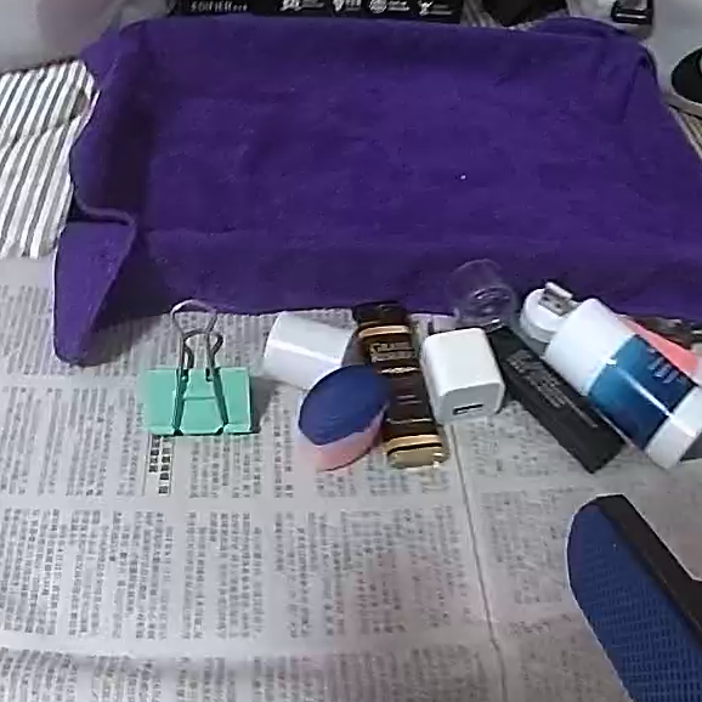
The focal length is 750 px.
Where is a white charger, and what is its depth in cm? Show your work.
Pixel: (463, 374)
Endpoints: (453, 331), (470, 411)
Size in pixels = √((470 - 453)² + (411 - 331)²) = 82 px
Physical size ≈ 3.3 cm
Distance = focal length · physical size / size in pixels = 750 · 3.3 / 82 = 30.2 cm
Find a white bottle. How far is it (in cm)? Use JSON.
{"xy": [630, 380], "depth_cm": 26.7}
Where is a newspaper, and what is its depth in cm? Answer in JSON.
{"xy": [224, 660], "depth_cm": 22.5}
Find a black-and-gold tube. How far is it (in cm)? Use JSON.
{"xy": [402, 386], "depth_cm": 29.3}
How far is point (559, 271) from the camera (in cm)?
31.0
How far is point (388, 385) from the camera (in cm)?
29.4
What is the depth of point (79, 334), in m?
0.301
